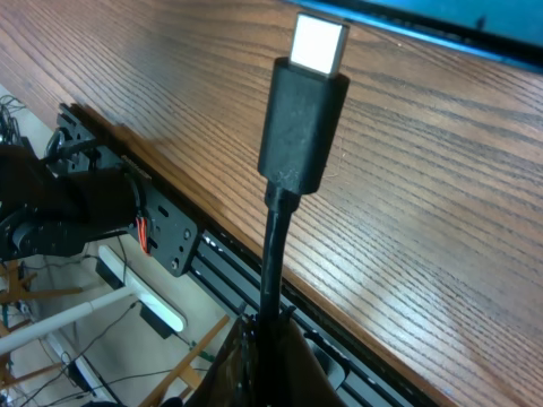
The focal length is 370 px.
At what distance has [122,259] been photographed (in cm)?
205.7

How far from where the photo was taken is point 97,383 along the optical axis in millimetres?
2395

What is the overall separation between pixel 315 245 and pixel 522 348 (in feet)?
0.514

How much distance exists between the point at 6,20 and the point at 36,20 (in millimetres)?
78

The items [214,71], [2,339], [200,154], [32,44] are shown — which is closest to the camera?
[214,71]

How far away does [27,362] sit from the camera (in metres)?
2.965

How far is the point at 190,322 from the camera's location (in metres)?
1.819

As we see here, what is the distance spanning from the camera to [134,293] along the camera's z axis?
201.9 cm

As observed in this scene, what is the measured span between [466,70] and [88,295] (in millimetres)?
2563

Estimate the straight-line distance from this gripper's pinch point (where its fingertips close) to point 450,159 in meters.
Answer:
0.194

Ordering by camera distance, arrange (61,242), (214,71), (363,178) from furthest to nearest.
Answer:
(214,71), (61,242), (363,178)

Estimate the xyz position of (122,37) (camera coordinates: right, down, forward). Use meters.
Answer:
(-0.155, -0.173, 0.381)

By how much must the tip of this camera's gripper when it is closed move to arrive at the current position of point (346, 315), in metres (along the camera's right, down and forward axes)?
(0.061, 0.058, 0.207)

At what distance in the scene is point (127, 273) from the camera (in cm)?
202.4

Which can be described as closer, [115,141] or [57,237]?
[57,237]

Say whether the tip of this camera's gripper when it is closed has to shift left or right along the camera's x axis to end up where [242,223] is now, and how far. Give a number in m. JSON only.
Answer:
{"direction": "left", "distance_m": 0.027}

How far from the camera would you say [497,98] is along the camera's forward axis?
0.217 m

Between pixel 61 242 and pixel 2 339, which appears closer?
pixel 61 242

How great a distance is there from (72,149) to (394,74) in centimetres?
33.4

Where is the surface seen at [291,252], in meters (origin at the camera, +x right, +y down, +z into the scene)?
(0.017, 0.043, 0.318)

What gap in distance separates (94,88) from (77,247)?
20.6 cm

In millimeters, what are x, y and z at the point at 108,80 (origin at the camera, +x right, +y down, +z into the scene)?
(-181, -136, 406)

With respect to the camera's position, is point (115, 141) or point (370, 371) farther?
point (115, 141)

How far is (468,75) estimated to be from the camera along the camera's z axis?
0.222 meters

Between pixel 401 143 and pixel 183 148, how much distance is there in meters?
0.209

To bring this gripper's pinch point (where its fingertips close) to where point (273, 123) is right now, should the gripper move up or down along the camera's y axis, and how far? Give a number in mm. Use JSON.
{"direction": "up", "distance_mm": 51}

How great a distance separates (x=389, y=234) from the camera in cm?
26.9
